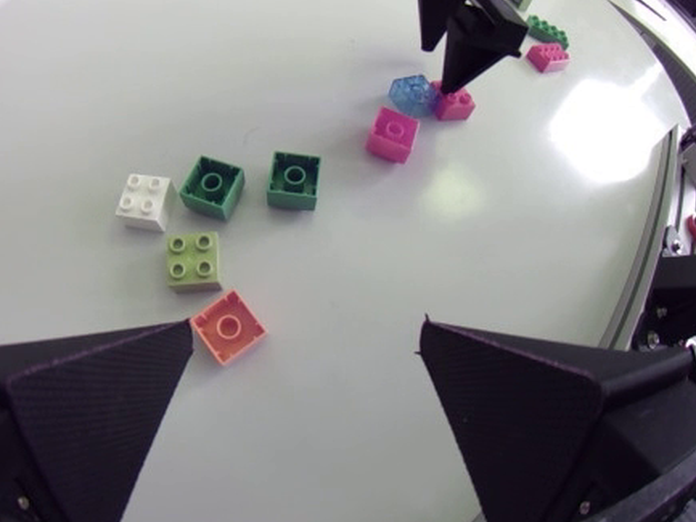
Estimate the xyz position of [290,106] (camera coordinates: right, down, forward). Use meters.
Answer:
(-0.044, -0.122, 0.268)

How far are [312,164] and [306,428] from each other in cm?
16.5

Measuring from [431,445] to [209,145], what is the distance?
257 millimetres

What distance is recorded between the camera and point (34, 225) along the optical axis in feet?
0.653

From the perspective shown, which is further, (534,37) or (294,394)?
(534,37)

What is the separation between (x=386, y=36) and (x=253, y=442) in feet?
1.218

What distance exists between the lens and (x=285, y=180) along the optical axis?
222 mm

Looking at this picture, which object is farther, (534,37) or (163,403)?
(534,37)

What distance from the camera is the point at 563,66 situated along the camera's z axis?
36.2 centimetres

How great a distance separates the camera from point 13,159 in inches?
8.27

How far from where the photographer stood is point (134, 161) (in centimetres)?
23.1

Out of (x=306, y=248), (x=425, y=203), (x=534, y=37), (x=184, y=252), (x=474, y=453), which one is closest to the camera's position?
(x=474, y=453)

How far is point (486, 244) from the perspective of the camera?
0.258m

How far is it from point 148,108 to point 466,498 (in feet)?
1.235

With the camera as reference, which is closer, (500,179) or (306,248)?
(306,248)

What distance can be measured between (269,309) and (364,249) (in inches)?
2.84

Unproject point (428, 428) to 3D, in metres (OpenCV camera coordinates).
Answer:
(0.052, 0.104, 0.209)

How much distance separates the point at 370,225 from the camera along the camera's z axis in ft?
0.806

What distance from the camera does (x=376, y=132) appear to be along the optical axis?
25.6cm

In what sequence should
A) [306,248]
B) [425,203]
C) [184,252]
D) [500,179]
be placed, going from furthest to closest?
[500,179] > [425,203] > [306,248] > [184,252]

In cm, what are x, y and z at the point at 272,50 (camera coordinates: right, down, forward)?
(-6.5, -19.1, 28.8)

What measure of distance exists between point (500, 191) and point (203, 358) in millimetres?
251

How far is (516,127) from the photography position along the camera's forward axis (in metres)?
0.307
